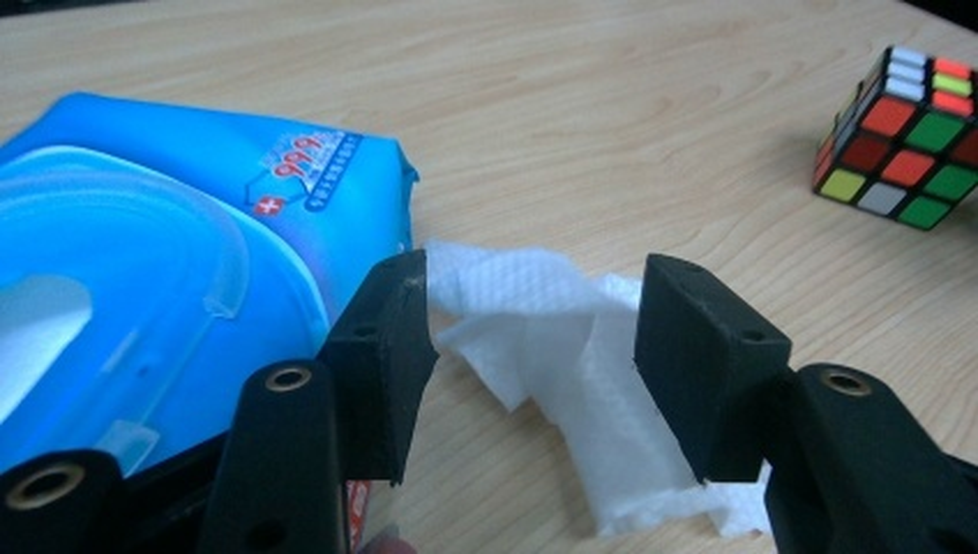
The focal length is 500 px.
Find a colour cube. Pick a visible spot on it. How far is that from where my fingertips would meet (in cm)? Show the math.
Where the fingertips would meet: at (531, 310), depth ≈ 11.4 cm
Colour cube: at (898, 151), depth ≈ 22.7 cm
Ahead = object depth - fingertip depth = 22.7 - 11.4 = 11.3 cm
Right of the fingertips ≈ 17.7 cm
Down from the fingertips ≈ -6.5 cm
Straight-line distance = √(ahead² + right² + down²) = √(11.3² + 17.7² + (-6.5)²) = 22.0 cm
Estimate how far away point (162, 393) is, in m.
0.096
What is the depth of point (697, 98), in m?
0.311
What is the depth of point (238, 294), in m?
0.114
